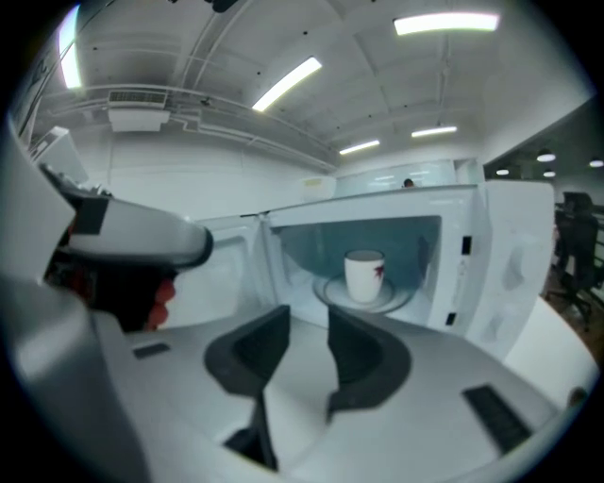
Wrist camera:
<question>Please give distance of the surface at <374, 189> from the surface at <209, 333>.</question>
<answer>5.57 meters</answer>
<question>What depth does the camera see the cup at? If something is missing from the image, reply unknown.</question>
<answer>0.24 meters</answer>
